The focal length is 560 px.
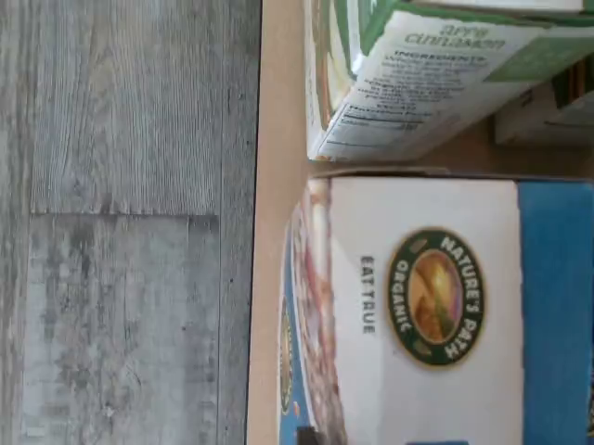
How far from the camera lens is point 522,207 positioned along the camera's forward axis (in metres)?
0.128

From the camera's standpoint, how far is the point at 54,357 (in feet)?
1.282

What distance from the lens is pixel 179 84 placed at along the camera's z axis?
0.408 meters

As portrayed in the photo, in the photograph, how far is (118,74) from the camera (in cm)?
40.6

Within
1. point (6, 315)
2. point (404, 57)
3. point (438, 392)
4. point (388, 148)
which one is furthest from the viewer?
point (6, 315)

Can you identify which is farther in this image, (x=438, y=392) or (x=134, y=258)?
(x=134, y=258)

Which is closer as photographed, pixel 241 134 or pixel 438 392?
pixel 438 392

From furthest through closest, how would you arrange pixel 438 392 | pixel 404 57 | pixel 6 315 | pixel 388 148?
pixel 6 315 > pixel 388 148 > pixel 404 57 > pixel 438 392

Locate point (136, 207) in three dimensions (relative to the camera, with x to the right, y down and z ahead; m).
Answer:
(-0.120, -0.018, 0.400)

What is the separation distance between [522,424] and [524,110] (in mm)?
204

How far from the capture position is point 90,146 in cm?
40.2

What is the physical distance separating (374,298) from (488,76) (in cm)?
8.6

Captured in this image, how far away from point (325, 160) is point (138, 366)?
0.652ft

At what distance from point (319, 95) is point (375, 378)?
15.5 centimetres

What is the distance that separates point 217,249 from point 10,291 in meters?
0.145

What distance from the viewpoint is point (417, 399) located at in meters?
0.124

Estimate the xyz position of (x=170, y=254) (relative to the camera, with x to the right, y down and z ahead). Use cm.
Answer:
(-9.6, 1.6, 40.0)

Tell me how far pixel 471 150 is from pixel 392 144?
87 mm

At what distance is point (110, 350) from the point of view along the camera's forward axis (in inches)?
15.48

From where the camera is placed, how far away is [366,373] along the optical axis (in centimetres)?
12.4

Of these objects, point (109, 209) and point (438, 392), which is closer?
point (438, 392)

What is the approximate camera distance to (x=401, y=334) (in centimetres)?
12.5

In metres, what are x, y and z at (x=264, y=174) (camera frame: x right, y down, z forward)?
(-0.024, -0.034, 0.328)
